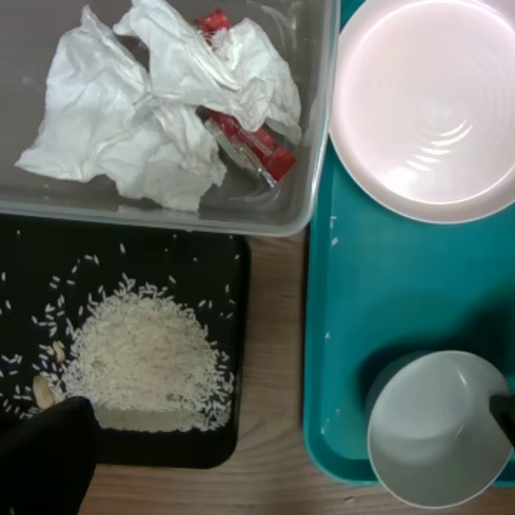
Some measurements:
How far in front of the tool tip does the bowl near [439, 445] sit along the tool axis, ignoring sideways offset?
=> Approx. 21.0 cm.
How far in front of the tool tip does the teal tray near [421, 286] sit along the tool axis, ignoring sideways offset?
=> Approx. 26.4 cm.
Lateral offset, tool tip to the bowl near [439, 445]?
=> Approximately 9.9 cm right.
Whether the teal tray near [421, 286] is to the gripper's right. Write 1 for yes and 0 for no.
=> 1
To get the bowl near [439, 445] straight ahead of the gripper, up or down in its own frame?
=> Move down.
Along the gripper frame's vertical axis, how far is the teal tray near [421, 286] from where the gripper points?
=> Move the gripper 11.7 cm down.
